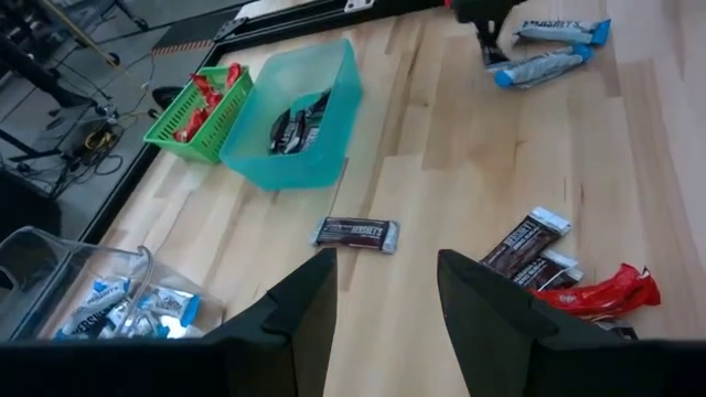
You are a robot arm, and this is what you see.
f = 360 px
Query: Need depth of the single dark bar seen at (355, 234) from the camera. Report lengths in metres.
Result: 0.339 metres
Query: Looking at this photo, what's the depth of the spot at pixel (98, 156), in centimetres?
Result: 262.7 centimetres
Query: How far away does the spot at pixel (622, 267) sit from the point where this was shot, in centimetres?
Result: 23.6 centimetres
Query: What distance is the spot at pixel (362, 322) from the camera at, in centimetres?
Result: 29.8 centimetres
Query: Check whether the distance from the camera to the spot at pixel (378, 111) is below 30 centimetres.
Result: no
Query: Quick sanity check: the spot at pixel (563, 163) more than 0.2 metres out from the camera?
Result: yes
